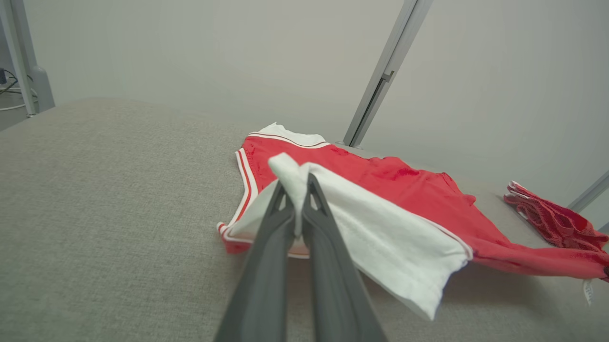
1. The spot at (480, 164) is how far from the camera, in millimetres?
881
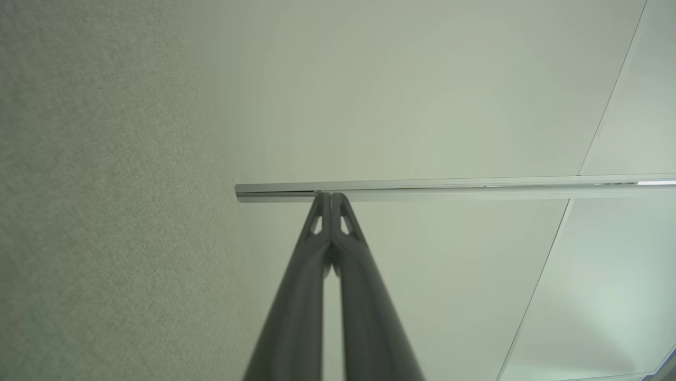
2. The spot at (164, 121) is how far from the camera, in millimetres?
235
